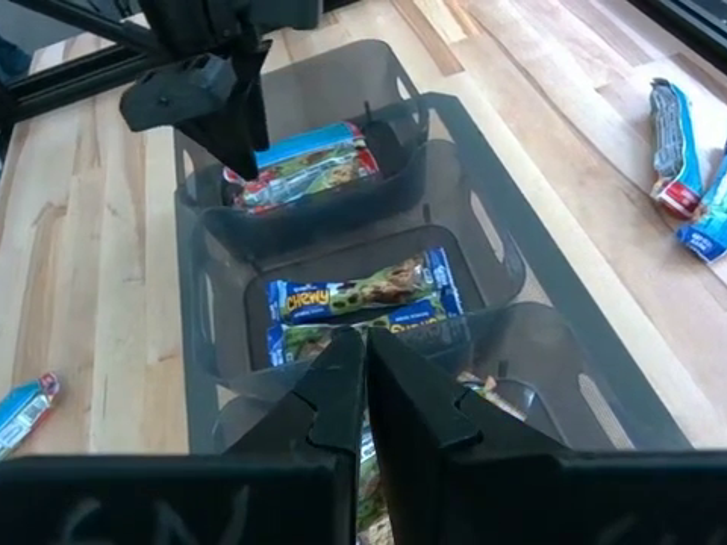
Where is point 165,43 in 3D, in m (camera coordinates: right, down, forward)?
(-0.119, -0.138, 0.287)

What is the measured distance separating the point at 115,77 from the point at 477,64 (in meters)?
0.448

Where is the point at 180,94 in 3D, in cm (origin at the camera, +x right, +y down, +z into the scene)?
(-9.3, -9.0, 24.3)

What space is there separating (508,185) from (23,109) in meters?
0.610

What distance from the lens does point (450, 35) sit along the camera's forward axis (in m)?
0.548

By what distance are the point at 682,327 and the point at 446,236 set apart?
0.165 m

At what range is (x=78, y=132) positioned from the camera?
575 millimetres

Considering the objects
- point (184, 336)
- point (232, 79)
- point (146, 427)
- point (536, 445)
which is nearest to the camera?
point (536, 445)

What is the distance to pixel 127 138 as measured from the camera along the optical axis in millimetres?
548

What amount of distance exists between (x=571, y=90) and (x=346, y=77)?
208mm

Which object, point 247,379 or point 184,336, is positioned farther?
point 184,336

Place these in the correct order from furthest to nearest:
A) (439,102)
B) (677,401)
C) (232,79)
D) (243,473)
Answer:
(439,102), (677,401), (232,79), (243,473)

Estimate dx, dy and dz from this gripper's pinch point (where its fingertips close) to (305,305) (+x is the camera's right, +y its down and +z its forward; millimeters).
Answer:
(-43, 5, 236)

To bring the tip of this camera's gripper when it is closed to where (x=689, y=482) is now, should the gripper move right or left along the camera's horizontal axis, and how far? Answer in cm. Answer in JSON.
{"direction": "right", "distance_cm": 2.1}

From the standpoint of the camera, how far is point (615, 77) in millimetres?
466

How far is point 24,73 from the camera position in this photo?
0.667 m

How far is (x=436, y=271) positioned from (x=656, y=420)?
15.7cm

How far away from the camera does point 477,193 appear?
1.093 feet

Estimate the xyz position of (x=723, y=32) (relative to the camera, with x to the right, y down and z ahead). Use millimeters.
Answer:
(315, -211, 454)

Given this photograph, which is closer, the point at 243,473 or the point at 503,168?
the point at 243,473

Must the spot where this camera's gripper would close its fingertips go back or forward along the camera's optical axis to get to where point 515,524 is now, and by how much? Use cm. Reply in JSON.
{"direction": "back", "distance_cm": 6.4}

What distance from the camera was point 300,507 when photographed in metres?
0.034

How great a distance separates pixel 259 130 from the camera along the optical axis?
0.371 metres

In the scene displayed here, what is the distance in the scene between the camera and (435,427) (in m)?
0.066

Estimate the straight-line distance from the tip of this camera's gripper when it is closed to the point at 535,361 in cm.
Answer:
24.7

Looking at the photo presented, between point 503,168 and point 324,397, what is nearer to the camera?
point 324,397

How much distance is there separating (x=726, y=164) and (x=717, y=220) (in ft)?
0.178
